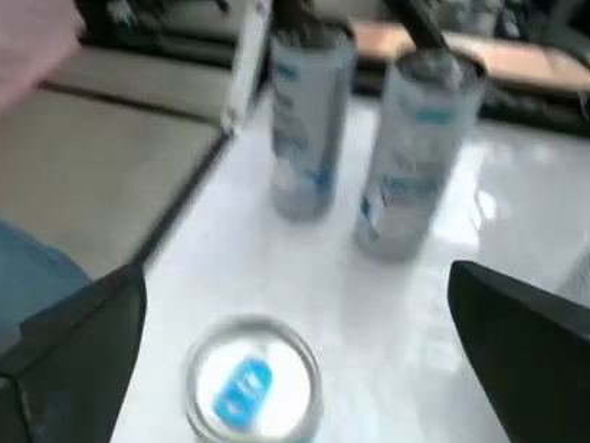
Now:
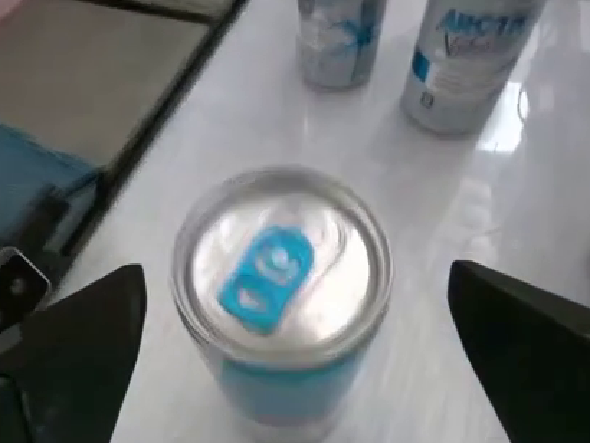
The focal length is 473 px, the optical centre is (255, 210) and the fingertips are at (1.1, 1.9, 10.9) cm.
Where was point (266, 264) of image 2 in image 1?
[244, 384]
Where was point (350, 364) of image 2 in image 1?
out of view
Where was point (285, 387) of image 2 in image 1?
out of view
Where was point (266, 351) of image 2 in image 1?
out of view
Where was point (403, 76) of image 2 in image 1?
[354, 212]
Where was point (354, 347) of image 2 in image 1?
[302, 440]
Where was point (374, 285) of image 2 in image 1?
[312, 398]
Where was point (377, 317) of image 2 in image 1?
[315, 420]
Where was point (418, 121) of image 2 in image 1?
[367, 248]
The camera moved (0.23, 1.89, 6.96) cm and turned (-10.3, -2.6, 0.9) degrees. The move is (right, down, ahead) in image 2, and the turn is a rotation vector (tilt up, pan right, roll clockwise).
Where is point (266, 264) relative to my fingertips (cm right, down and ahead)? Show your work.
Match in image 1: (244, 384)
Lens distortion: small
Without the rotation = (244, 384) rotated by (10.3, 2.6, -0.9) degrees = (267, 293)
Shift in y = 293 - 264 = 29 px
Pixels from centre = 293 - 210 = 83 px
Depth = (focal length * move down - pixels from centre * move ahead) / shift = (473 * 1.89 - 83 * 6.96) / 29 = (893.97 - 577.68) / 29 = 316.29 / 29 = 10.9 cm
Right of the camera = (x - centre x) * depth / focal length = (266 - 255) * 10.9 / 473 = 0.3 cm
Down from the camera = (y - centre y) * depth / focal length = (264 - 210) * 10.9 / 473 = 1.2 cm
From the fingertips = (right, down, depth) - fingertips = (0.3, 1.2, 10.9) - (1.1, 1.9, 10.9) = (-0.8, -0.7, 0.0) cm
Between the fingers? yes
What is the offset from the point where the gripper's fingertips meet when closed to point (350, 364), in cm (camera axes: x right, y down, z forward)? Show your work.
Match in image 1: out of view, so can't triangulate
Estimated depth: about 10.3 cm
Right of the camera = (x - centre x) * depth / focal length = (350 - 255) * 10.3 / 473 = 2.1 cm
Down from the camera = (y - centre y) * depth / focal length = (364 - 210) * 10.3 / 473 = 3.4 cm
From the fingertips = (right, down, depth) - fingertips = (2.1, 3.4, 10.3) - (1.1, 1.9, 10.9) = (1.0, 1.5, -0.6) cm
Between the fingers? maybe
